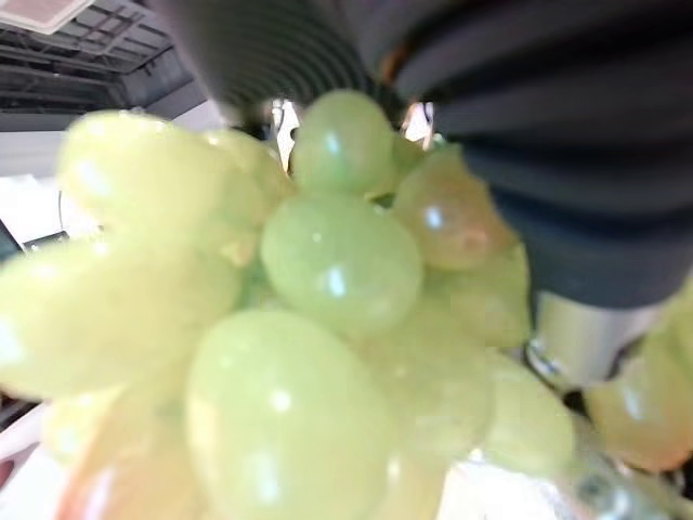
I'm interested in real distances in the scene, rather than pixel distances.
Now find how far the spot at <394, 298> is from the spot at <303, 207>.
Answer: 3.1 centimetres
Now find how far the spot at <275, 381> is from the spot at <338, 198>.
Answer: 4.5 centimetres
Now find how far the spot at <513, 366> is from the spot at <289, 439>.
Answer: 6.3 centimetres
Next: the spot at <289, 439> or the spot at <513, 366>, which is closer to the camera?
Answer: the spot at <289, 439>
